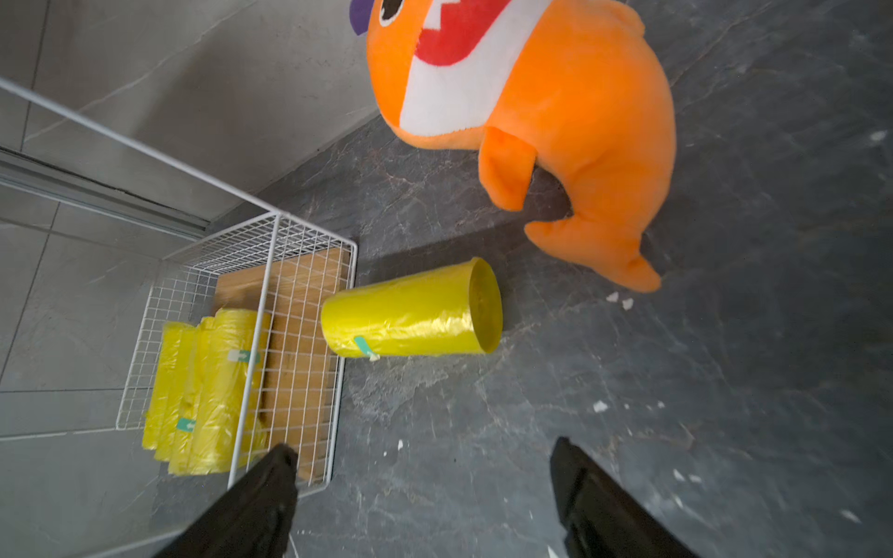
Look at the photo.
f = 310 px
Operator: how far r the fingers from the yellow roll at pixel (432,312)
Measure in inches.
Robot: 3.7 inches
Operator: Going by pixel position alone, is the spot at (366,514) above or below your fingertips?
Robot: below
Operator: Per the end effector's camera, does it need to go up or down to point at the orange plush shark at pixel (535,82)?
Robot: up
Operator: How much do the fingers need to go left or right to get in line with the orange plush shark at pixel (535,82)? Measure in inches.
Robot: right 1.9 inches
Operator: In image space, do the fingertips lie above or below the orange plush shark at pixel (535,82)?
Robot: below
